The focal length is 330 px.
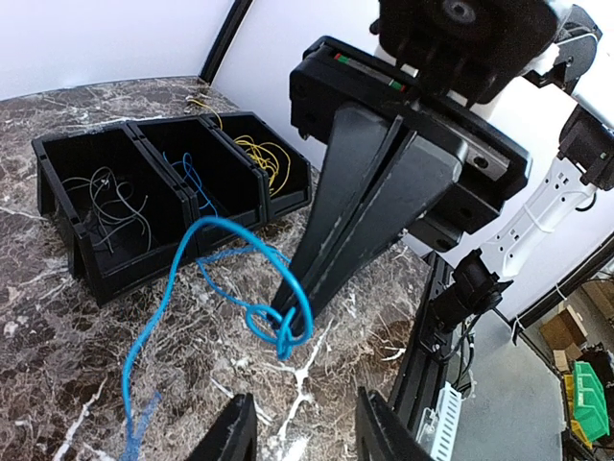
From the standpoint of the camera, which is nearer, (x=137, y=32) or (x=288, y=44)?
(x=137, y=32)

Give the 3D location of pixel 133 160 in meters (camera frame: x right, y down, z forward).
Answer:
(-0.183, -0.079, 0.329)

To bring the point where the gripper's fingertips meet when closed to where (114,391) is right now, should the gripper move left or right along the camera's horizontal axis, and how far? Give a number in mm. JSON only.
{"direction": "left", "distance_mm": 156}

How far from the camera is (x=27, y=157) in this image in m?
0.316

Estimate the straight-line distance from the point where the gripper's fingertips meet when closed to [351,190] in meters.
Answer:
0.069

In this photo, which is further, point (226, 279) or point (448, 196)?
point (226, 279)

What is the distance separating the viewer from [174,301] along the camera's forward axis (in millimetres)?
315

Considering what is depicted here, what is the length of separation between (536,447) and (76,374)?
0.715 m

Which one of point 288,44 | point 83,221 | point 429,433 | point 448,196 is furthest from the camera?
point 288,44

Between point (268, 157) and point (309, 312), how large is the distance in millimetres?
437

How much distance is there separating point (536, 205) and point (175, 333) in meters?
0.458

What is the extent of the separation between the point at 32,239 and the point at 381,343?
44.3 centimetres

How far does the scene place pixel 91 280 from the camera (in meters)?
0.232

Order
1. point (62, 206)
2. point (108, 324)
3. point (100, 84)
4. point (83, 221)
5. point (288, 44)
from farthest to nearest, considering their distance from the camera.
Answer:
1. point (288, 44)
2. point (100, 84)
3. point (83, 221)
4. point (108, 324)
5. point (62, 206)

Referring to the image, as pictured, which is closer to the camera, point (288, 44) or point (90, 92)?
point (90, 92)

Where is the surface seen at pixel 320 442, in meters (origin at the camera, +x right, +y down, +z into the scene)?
(0.022, 0.209, 0.282)

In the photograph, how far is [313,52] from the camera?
115mm

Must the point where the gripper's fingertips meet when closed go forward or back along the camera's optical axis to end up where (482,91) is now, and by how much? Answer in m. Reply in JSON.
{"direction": "back", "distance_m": 0.023}

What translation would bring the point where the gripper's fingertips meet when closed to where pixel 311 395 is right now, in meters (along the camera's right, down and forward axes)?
(0.011, 0.117, 0.225)

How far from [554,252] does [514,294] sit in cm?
13.8

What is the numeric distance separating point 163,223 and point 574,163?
494 mm

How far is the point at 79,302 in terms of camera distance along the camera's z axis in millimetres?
255

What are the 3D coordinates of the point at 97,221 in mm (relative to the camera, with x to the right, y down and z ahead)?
(-225, -12, 320)

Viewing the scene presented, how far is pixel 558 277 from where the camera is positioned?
0.581 meters

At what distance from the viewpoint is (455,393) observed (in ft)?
1.377

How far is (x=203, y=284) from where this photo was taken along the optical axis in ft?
1.144

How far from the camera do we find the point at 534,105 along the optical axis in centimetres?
48.6
